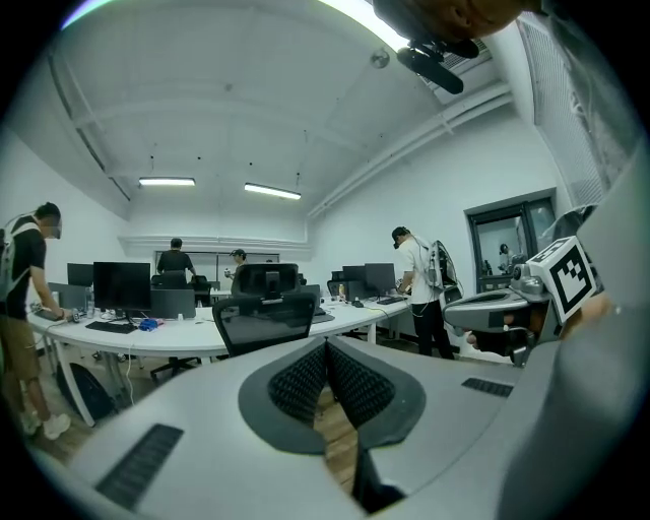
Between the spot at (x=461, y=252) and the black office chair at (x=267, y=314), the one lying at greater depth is the spot at (x=461, y=252).
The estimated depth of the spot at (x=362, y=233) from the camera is 3.06m.
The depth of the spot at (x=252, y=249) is 3.94m.
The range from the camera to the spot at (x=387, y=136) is 2.16m.
